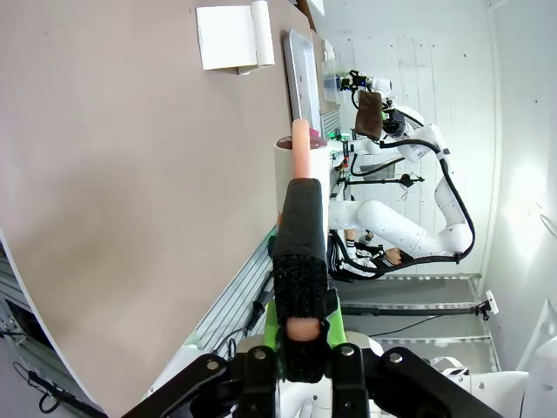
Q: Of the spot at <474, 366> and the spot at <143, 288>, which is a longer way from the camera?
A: spot at <474, 366>
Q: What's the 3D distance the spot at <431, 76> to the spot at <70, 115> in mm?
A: 3884
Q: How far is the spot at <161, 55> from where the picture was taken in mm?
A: 333
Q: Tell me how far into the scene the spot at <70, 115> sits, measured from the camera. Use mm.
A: 224
